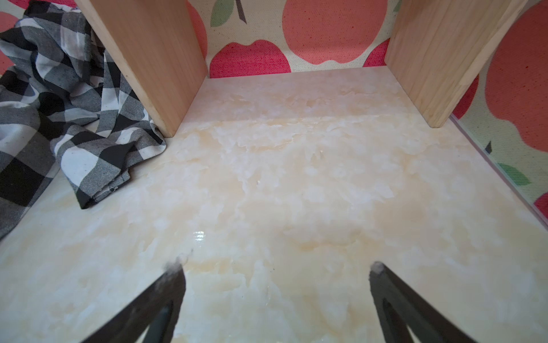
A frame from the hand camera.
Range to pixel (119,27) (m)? 0.212 metres
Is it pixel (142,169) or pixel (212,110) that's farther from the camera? Pixel (212,110)
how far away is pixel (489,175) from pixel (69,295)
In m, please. 0.446 metres
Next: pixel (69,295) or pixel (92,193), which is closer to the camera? Pixel (69,295)
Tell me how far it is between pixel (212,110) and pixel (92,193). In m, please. 0.198 metres
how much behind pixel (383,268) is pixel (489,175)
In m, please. 0.058 metres
